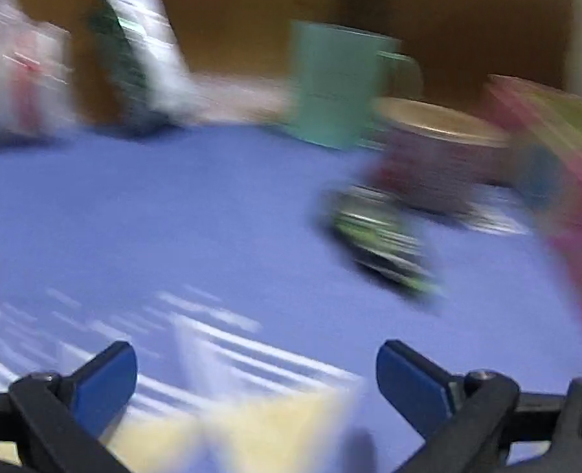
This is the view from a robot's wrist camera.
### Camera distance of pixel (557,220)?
Around 27.4cm

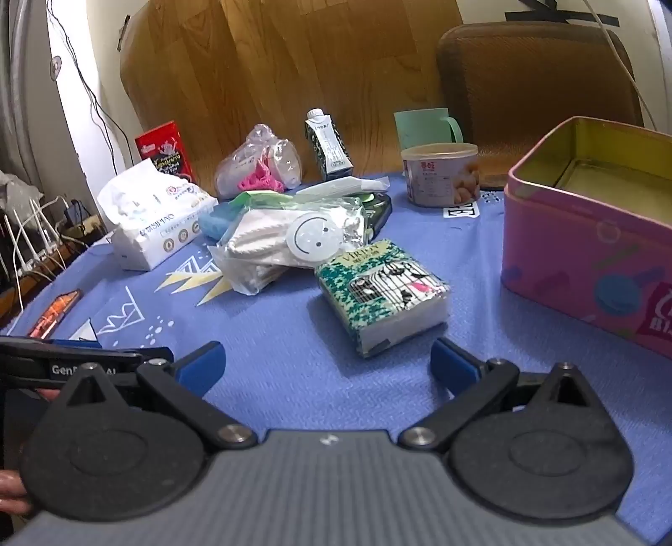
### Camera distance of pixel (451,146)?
Around 31.2cm

